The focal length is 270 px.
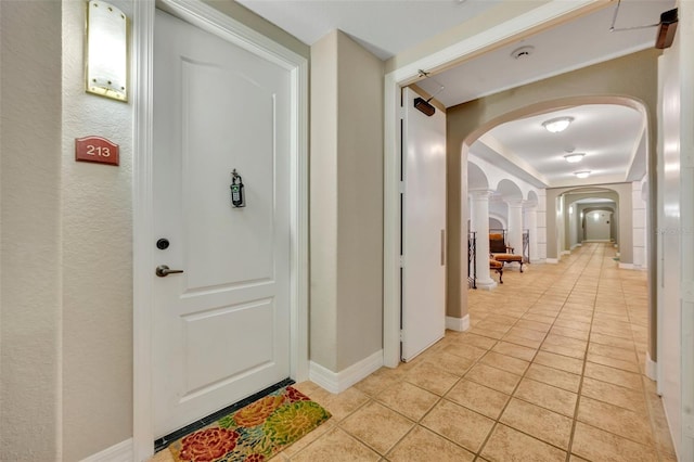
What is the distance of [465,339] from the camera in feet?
9.42

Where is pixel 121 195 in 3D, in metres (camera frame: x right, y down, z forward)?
(-1.09, -0.17, 1.32)

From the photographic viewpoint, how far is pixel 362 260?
2.17 meters

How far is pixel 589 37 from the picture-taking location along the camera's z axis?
209 centimetres

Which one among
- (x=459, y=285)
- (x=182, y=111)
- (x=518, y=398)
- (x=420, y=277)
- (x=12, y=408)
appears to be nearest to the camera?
(x=12, y=408)

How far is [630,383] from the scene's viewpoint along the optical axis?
204 cm

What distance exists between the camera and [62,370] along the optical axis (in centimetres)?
118

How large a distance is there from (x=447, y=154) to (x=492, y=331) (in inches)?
84.0

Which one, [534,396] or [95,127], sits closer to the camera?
[95,127]

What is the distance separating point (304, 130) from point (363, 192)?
0.66 metres

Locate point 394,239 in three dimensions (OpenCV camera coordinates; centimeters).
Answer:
(40, 7, 230)

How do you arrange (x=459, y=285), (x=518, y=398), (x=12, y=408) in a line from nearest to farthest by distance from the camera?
1. (x=12, y=408)
2. (x=518, y=398)
3. (x=459, y=285)

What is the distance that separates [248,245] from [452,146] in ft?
8.64

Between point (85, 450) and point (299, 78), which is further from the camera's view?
point (299, 78)

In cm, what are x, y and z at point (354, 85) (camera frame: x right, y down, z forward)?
(5, -111, 208)

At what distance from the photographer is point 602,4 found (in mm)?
1505

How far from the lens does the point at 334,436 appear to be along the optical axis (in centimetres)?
153

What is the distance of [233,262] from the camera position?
179 cm

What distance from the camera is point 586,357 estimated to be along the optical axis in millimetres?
2469

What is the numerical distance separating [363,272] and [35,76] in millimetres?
2022

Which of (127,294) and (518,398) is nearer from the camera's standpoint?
(127,294)

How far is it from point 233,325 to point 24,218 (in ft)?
3.66

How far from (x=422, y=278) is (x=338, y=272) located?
0.98m
